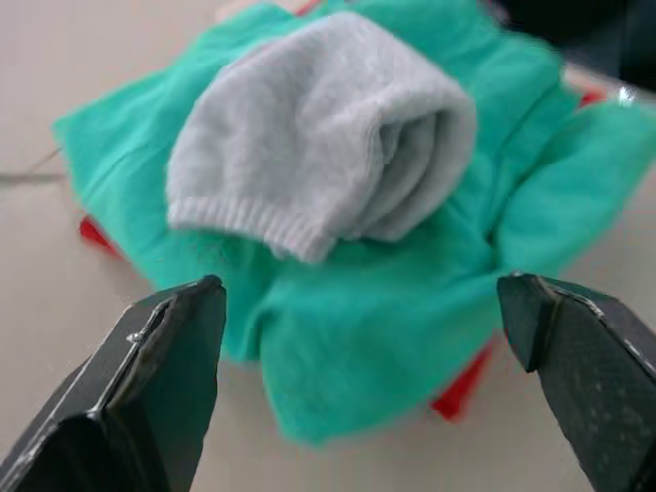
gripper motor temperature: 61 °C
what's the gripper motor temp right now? The gripper motor is at 61 °C.
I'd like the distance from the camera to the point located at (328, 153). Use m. 0.134m.
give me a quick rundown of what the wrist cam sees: A folded grey knit item sits on top of a crumpled green cloth, with bits of something red poking out underneath. The pile is on a pale surface, and two dark gripper fingers come in from the lower left and lower right. The image is somewhat blurry.
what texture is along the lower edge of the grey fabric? Ribbed knit
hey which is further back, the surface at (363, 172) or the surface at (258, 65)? I think the surface at (258, 65).
